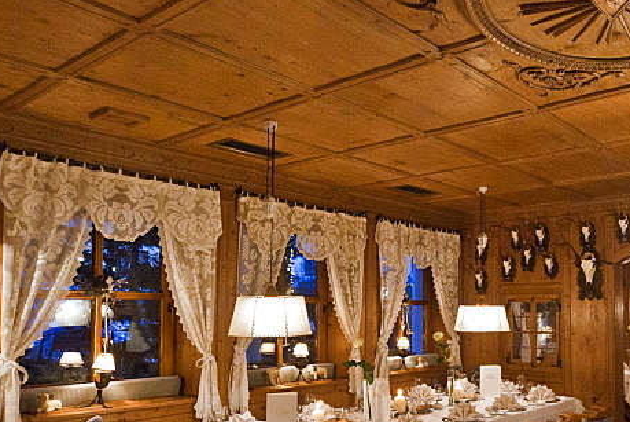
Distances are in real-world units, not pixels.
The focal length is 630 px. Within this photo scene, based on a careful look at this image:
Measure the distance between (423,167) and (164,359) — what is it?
2855mm

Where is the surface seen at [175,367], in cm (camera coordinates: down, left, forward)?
(139, 121, 558)

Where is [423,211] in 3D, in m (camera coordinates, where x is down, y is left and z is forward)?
(0.02, -1.35, 7.66)

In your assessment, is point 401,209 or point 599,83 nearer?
point 599,83

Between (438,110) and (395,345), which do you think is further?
(395,345)

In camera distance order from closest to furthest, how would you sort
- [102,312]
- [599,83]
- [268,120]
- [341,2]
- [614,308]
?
[341,2]
[599,83]
[268,120]
[102,312]
[614,308]

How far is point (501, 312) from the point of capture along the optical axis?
4740 millimetres

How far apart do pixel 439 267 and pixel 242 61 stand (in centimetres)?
497

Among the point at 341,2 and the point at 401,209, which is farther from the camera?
the point at 401,209

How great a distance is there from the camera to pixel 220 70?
3.56 metres

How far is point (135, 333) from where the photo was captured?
223 inches

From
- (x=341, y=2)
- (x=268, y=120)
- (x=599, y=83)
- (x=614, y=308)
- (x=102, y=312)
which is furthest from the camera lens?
(x=614, y=308)

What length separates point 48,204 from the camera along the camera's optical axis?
4626mm

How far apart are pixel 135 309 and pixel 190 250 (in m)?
0.85

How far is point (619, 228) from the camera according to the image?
6.51 metres

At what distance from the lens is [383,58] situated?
330 centimetres

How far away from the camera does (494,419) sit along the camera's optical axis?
4746 mm

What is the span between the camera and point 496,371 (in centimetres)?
550

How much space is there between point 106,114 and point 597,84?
10.1ft

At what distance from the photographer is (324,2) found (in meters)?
2.75

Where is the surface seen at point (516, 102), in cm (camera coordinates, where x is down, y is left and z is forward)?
(-67, -127, 391)

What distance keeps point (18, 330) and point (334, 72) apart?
108 inches

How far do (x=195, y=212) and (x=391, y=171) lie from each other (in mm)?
1789
